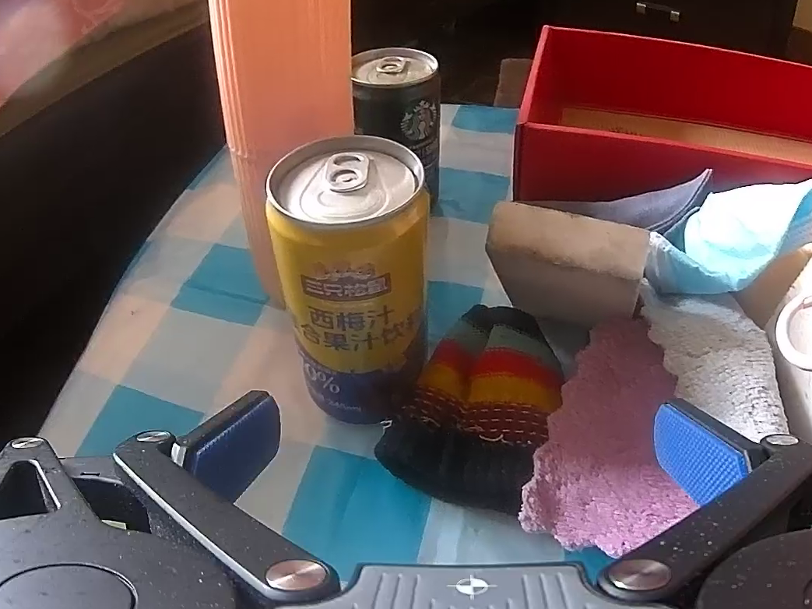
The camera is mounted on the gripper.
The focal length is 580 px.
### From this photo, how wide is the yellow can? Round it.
5 cm

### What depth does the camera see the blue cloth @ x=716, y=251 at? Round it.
22 cm

